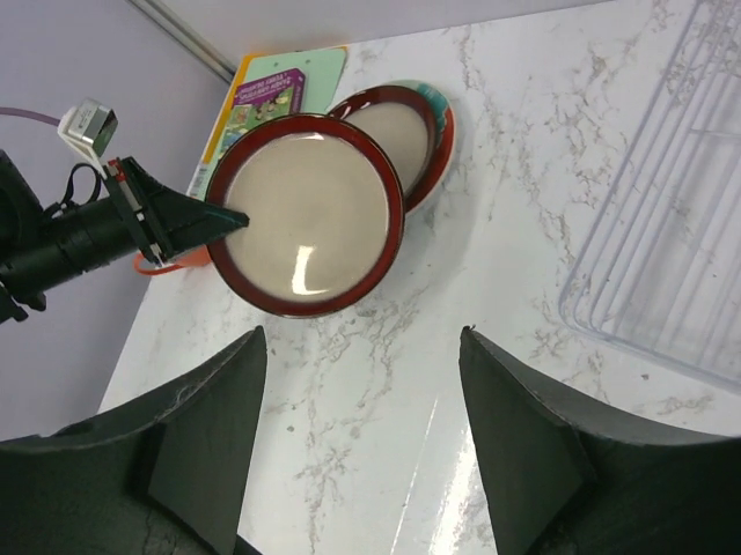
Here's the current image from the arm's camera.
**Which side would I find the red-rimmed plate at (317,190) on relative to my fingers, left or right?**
left

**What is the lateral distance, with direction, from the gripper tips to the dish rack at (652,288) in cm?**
right: 24.8 cm

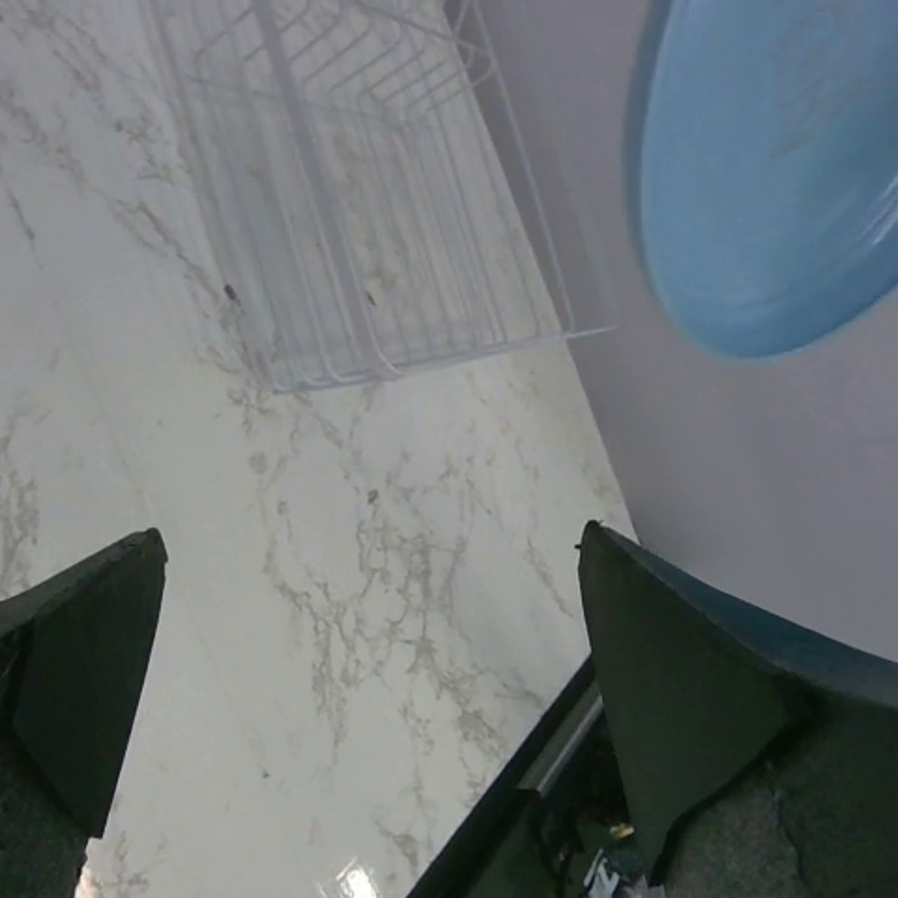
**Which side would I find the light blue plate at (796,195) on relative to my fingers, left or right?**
right

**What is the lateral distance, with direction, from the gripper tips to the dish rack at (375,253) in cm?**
right: 0.2 cm

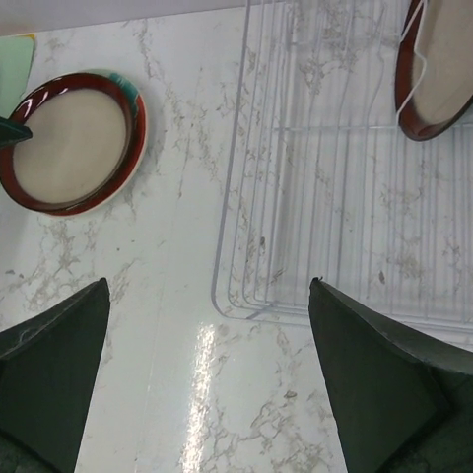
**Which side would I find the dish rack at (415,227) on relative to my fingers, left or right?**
right

